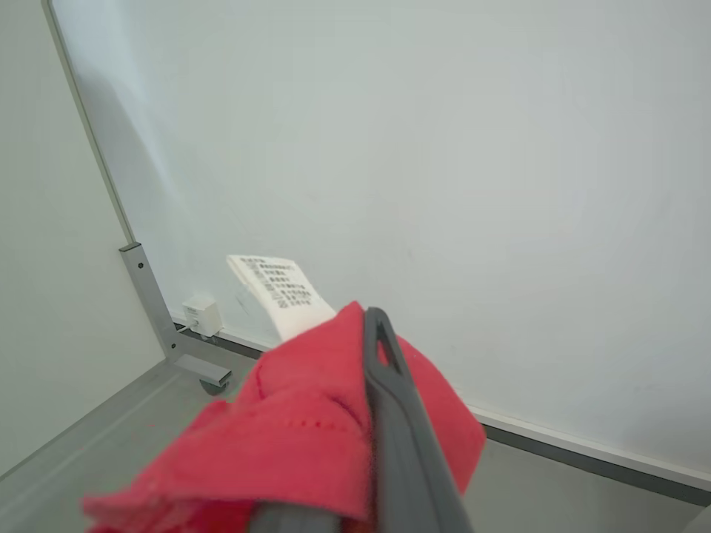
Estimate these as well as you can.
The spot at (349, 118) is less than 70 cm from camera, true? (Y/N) Y
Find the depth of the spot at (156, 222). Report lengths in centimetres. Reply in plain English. Relative to the camera, the spot at (156, 222) sits at a depth of 95.4 cm.
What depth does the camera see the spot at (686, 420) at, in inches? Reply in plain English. In camera coordinates, the spot at (686, 420) has a depth of 19.2 in.
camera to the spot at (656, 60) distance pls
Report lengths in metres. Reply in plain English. The spot at (656, 60) has a depth from the camera of 0.369 m.
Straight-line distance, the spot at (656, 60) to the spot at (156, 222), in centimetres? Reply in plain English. Measured in 3D, the distance from the spot at (656, 60) to the spot at (156, 222) is 102.6 cm.
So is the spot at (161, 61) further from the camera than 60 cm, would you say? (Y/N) Y
